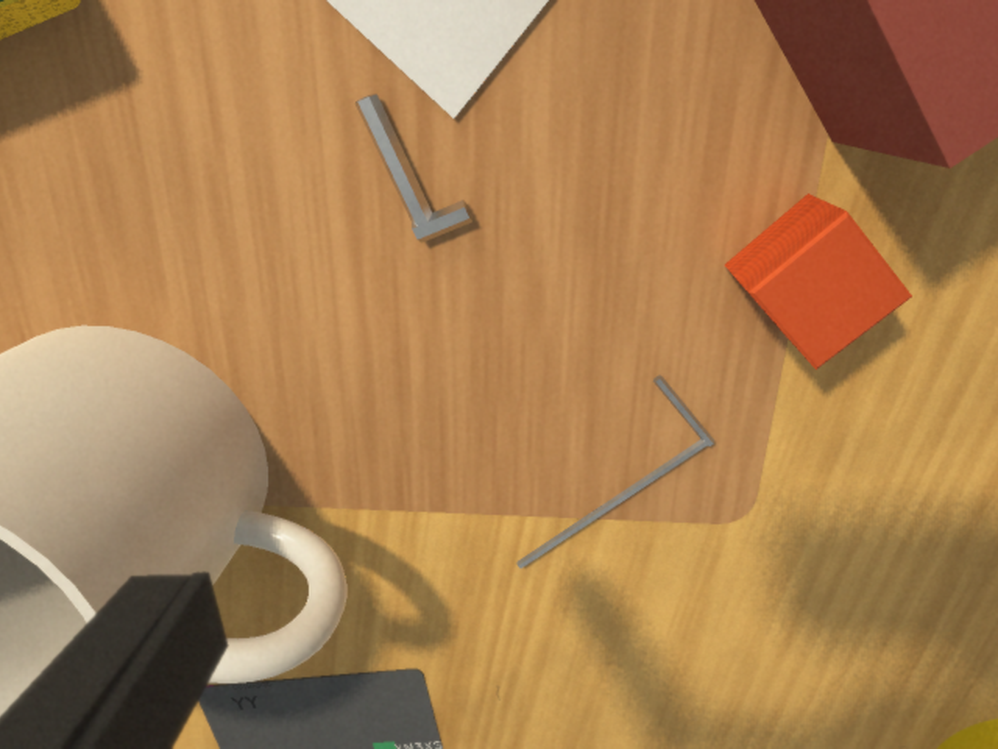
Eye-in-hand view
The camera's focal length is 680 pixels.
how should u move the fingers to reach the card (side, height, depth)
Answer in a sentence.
Move the gripper 0.093 m to the left, 0.158 m down and 0.114 m forward.

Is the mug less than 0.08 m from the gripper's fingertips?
no

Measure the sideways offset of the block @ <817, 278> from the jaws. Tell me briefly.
For the block @ <817, 278>: 0.054 m to the right.

